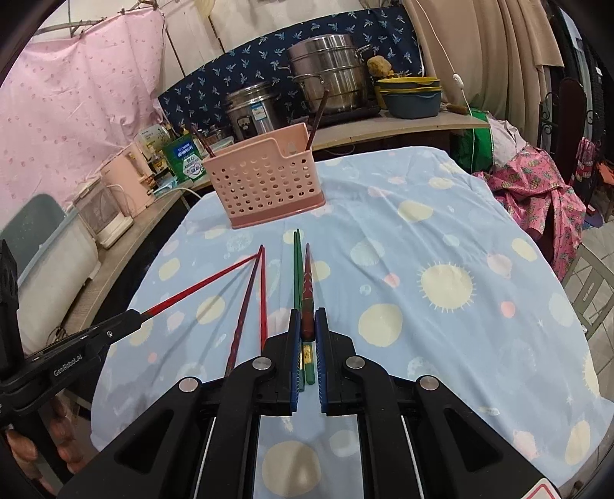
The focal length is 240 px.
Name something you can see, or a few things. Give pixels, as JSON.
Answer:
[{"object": "seemingly dark-red chopstick", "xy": [307, 276]}]

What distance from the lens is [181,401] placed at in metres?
0.056

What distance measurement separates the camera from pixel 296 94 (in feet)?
3.318

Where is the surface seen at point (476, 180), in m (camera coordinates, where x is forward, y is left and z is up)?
(0.348, -0.315, 0.145)

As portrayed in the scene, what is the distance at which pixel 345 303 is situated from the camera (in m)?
0.250

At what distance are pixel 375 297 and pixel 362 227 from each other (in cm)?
12.4

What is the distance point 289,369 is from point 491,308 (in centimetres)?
22.0

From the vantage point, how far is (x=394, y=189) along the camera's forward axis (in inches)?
15.26

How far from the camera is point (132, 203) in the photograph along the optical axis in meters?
0.659

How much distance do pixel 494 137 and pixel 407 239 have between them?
778 mm

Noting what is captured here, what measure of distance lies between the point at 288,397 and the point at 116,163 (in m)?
0.907

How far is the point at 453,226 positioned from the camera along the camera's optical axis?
0.278 m

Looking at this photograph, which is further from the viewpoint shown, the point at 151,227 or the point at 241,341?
the point at 151,227

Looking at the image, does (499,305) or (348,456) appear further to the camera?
(499,305)

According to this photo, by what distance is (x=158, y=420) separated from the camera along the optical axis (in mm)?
48

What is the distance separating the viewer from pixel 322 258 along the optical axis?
1.021 ft

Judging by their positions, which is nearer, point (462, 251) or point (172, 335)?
point (462, 251)

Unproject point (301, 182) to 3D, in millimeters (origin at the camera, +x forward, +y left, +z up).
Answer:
(388, 11, 128)
